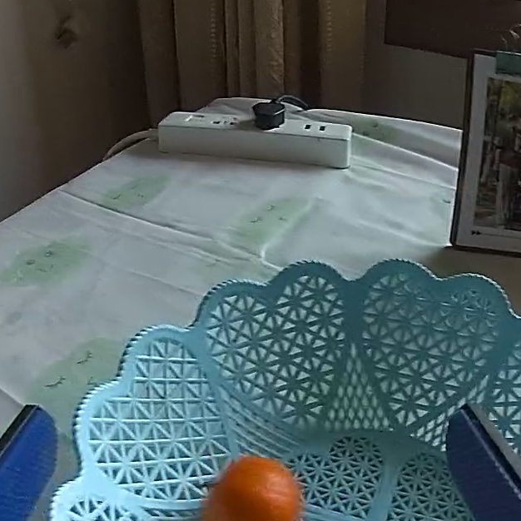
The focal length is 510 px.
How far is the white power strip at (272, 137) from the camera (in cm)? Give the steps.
Physical span ≈ 18.6 cm
Edges: (158, 127), (350, 145)
Span in the image = √((350 − 158)² + (145 − 127)²) = 193 px
Depth = focal length × physical span / span in the image = 510 × 18.6 / 193 = 49.2 cm
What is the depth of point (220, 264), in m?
0.334
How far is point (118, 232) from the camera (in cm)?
36.9
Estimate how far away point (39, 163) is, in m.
0.726
